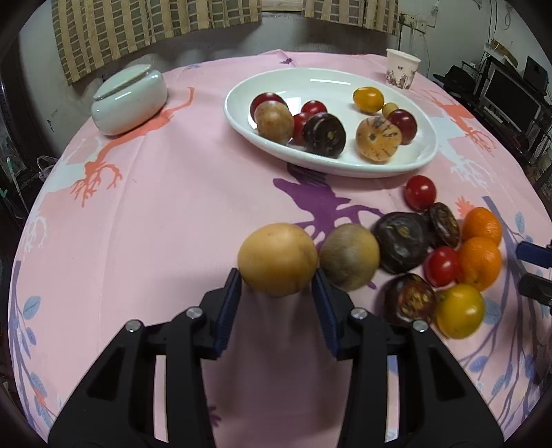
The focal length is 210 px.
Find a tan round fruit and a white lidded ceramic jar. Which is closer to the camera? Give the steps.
Tan round fruit: pixel (278, 259), depth ≈ 10.5 cm
White lidded ceramic jar: pixel (129, 98), depth ≈ 21.3 cm
Depths: 10.5 < 21.3
Answer: tan round fruit
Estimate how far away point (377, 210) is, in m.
0.16
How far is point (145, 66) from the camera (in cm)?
22.3
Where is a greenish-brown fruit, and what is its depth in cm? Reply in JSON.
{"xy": [349, 255], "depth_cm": 10.9}
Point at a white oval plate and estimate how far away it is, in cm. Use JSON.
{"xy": [426, 157], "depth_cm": 15.5}
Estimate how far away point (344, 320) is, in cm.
7.6
